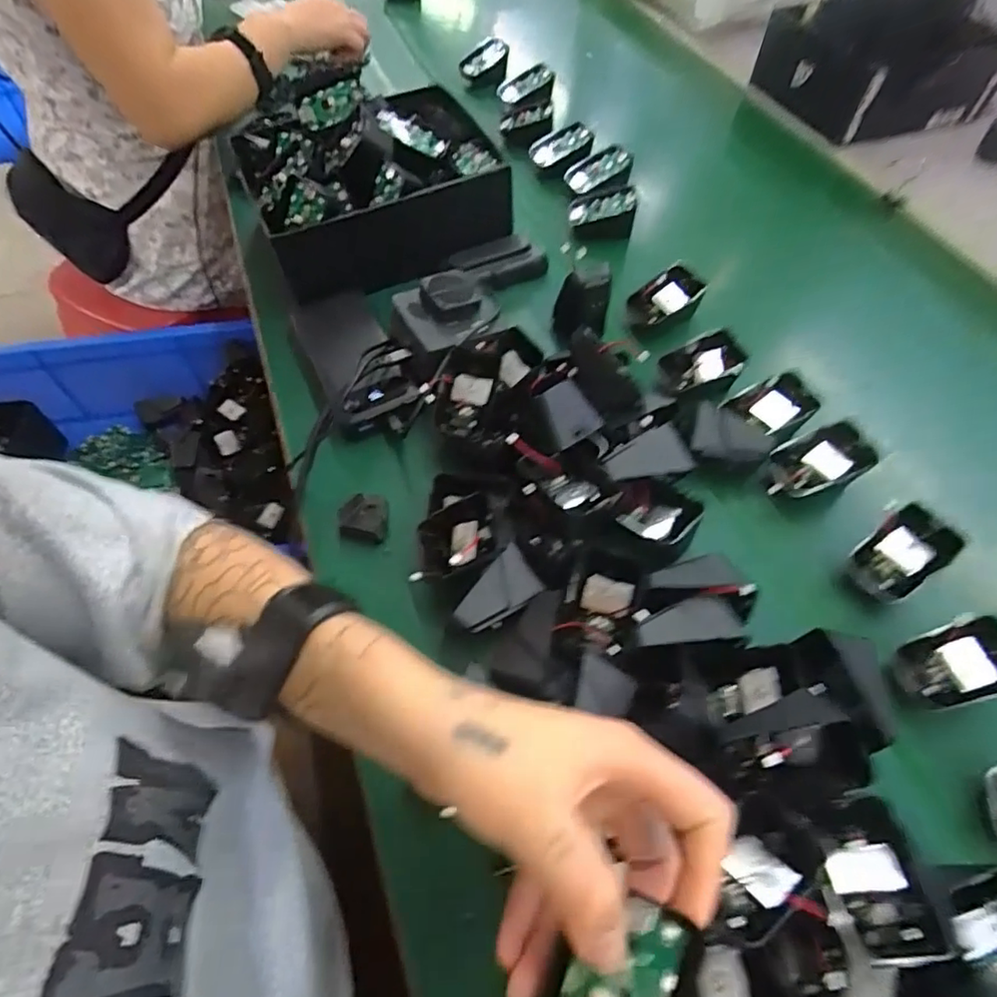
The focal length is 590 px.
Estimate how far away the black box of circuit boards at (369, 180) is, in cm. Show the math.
Opposite edges: (240, 180), (511, 180)
Physical size: about 26.2 cm
Size in the image = 511 - 240 = 271 px
Distance = focal length * physical size / size in the image = 590 * 26.2 / 271 = 57.0 cm
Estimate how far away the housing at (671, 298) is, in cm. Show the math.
Opposite edges: (629, 325), (700, 277)
Physical size: about 7.9 cm
Size in the image = sqrt((700 - 629)^2 + (325 - 277)^2) = 86 px
Distance = focal length * physical size / size in the image = 590 * 7.9 / 86 = 54.2 cm
